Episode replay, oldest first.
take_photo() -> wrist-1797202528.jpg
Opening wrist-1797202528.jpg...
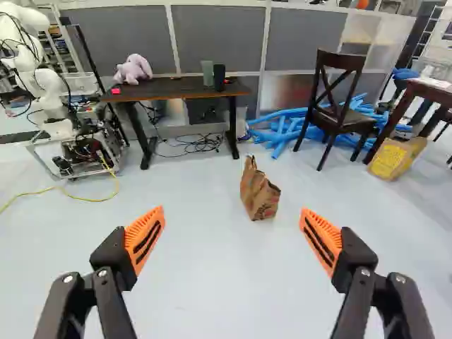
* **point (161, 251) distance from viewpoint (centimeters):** 101
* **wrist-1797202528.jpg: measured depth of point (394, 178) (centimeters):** 152
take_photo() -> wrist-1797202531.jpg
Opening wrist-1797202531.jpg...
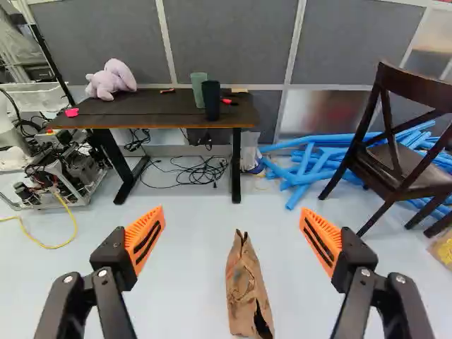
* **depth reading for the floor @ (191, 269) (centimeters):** 93
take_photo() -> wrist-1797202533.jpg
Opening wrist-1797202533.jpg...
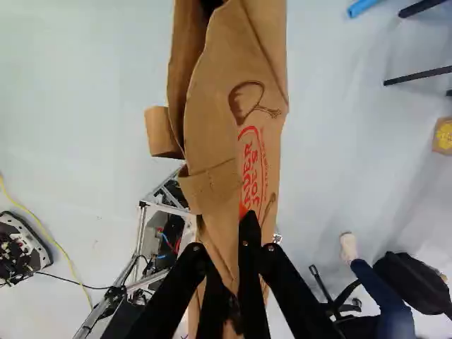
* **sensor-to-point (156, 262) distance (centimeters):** 79
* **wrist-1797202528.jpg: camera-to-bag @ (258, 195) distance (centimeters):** 110
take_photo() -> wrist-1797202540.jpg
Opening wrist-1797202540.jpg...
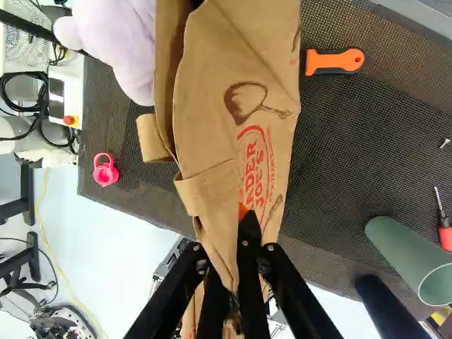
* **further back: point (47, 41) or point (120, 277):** point (120, 277)
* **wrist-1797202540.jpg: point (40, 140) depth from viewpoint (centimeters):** 57
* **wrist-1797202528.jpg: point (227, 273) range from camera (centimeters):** 92
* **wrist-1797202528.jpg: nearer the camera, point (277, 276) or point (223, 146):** point (277, 276)
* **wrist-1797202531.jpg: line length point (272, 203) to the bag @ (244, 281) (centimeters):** 69
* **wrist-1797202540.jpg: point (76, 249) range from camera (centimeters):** 139
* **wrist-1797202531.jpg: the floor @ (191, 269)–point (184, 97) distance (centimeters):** 106
